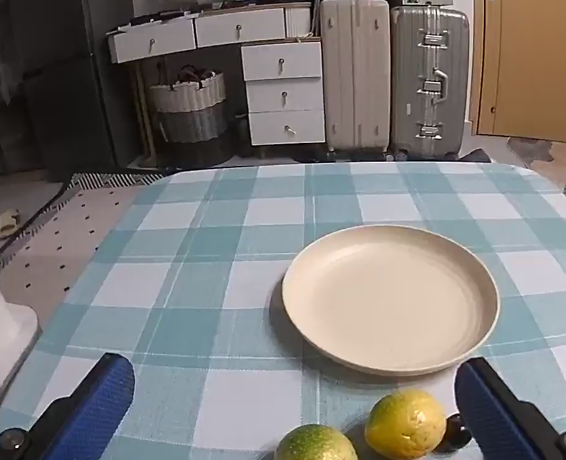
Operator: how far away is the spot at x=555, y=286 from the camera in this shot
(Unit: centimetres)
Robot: 34.4 centimetres
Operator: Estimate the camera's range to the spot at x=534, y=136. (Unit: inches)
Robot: 80.1 inches
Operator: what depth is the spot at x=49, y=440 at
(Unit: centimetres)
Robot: 6.0 centimetres
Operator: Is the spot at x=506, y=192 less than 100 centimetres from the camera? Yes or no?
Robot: Yes
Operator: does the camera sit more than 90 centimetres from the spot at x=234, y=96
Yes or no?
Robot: Yes
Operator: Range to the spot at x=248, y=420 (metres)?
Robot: 0.262 metres
